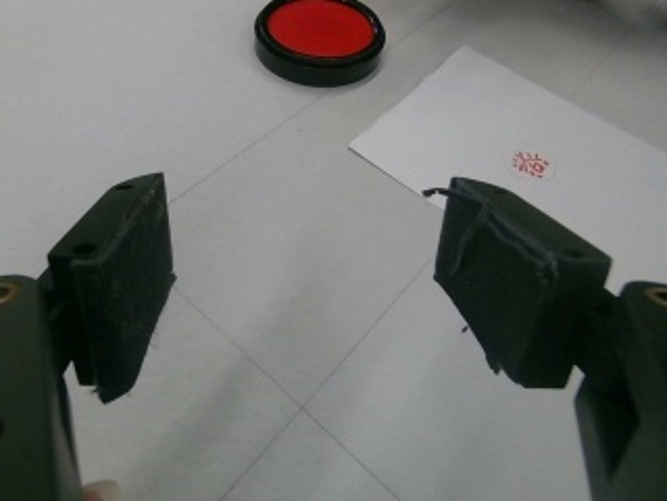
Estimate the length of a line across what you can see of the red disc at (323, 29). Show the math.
Actual span ≈ 5.4 cm
Edge pixels: (269, 29), (372, 29)
Span in the image = 372 - 269 = 103 px
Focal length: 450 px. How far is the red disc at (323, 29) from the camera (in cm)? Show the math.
Depth = focal length × actual span / span in the image = 450 × 5.4 / 103 = 23.6 cm
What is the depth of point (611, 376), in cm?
6.5
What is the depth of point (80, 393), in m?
0.139
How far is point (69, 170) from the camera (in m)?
0.189
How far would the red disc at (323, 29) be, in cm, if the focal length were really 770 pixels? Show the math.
Depth = focal length × actual span / span in the image = 770 × 5.4 / 103 = 40.4 cm
